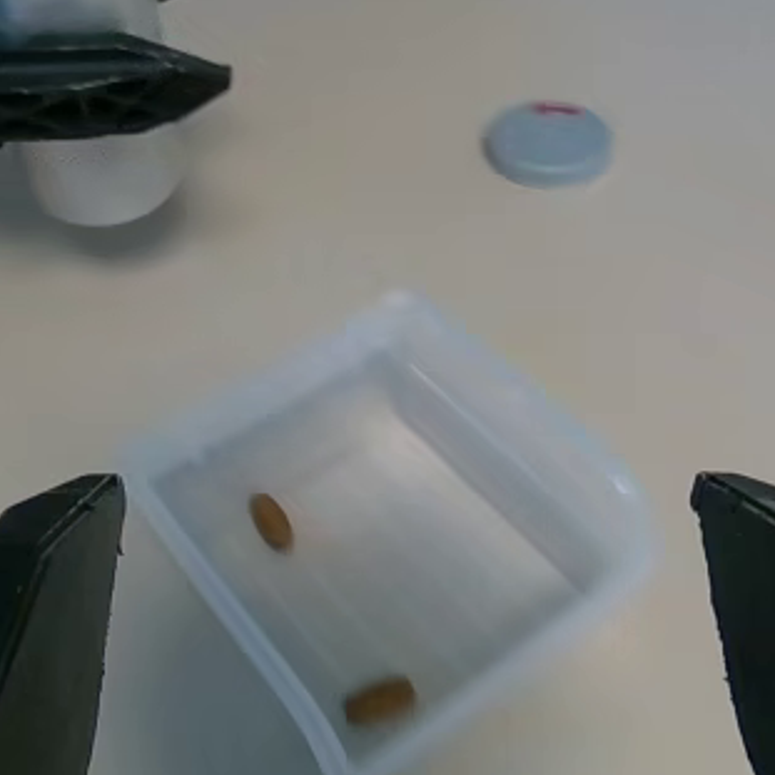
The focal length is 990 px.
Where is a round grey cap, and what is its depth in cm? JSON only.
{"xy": [546, 148], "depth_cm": 39.1}
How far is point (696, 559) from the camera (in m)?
0.271
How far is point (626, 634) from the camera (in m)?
0.258
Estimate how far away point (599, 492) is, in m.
0.281
